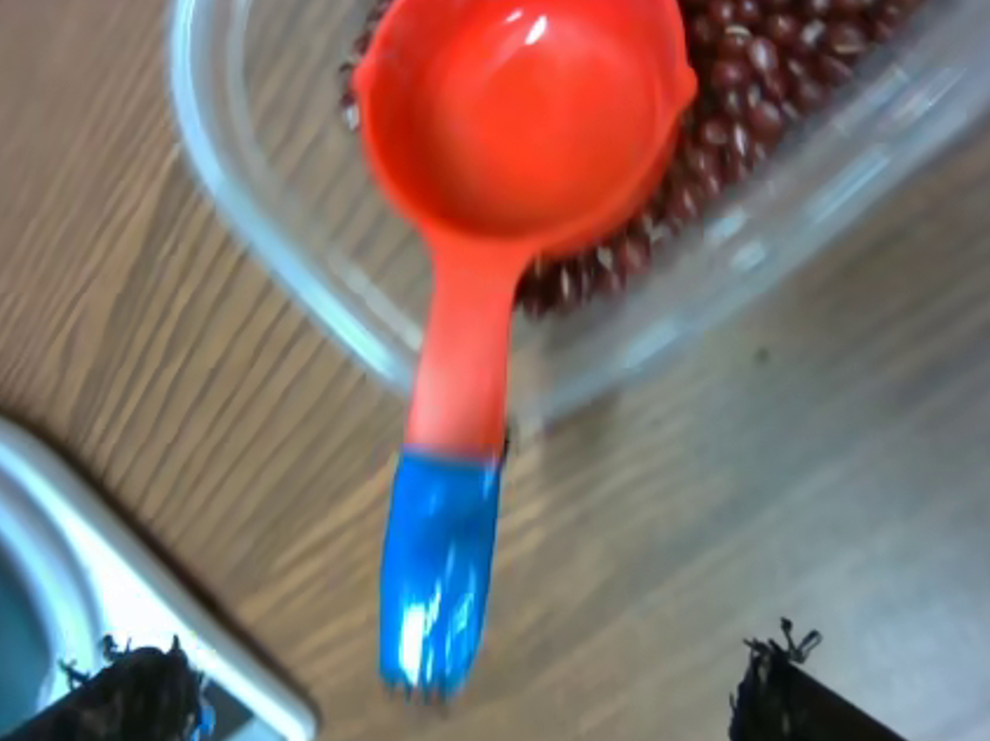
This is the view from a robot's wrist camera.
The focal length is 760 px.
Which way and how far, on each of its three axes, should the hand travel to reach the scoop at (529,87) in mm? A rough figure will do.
right 12, then up 67, then forward 107
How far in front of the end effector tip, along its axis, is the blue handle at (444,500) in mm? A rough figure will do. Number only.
59
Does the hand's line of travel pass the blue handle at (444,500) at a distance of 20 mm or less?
Yes
